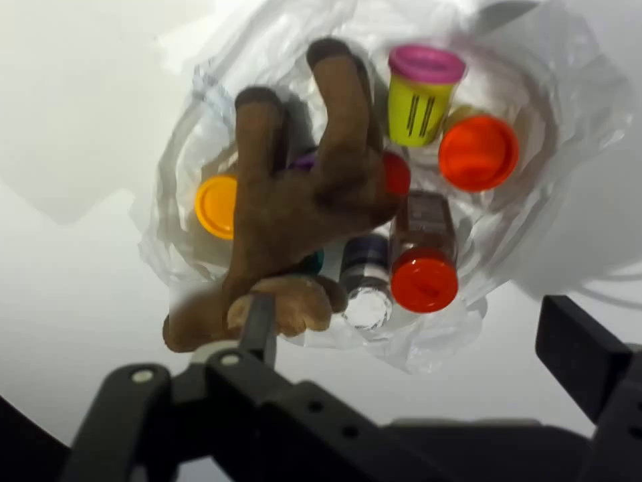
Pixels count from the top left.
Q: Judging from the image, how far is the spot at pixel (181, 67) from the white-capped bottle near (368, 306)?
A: 0.235 meters
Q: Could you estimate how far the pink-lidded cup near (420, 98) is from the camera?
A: 0.325 meters
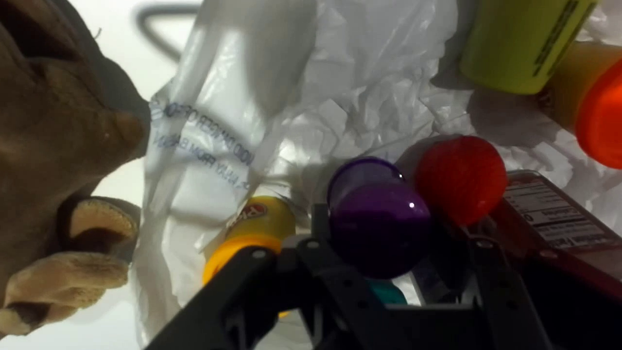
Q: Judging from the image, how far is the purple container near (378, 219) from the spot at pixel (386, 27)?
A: 0.079 meters
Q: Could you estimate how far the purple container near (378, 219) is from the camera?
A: 0.145 meters
